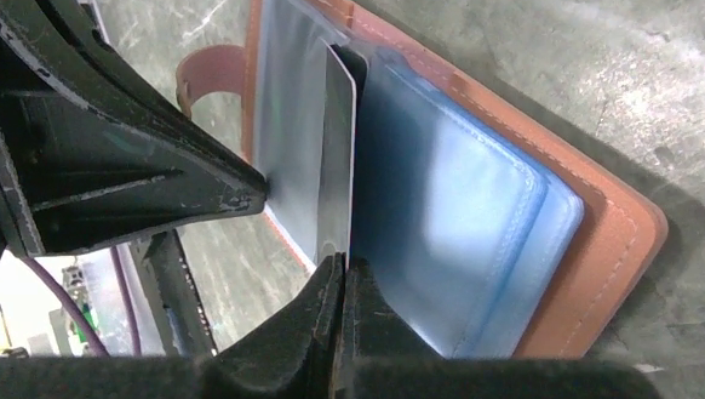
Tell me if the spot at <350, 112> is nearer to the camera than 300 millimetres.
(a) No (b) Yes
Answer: (b)
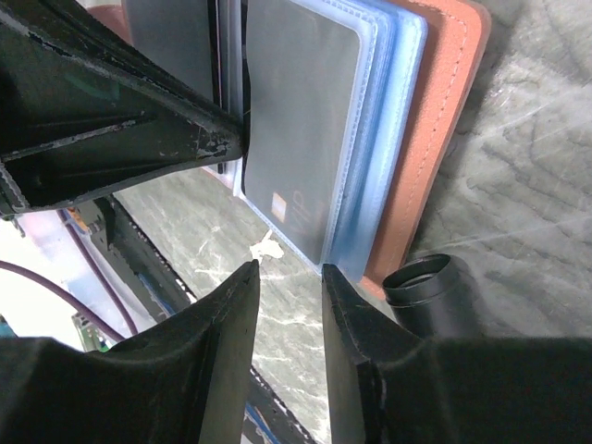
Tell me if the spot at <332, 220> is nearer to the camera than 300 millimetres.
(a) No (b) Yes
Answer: (b)
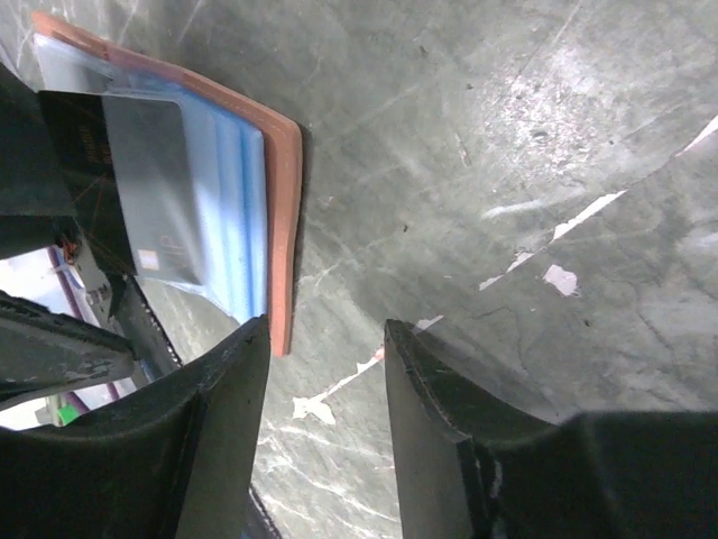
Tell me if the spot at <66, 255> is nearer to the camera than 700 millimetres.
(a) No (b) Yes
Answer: (b)
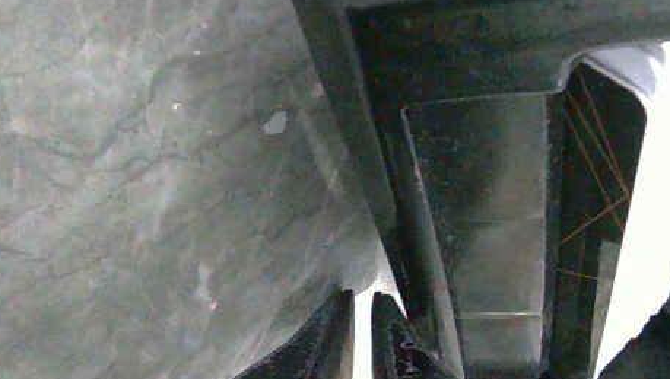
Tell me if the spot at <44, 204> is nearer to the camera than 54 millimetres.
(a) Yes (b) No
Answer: (b)
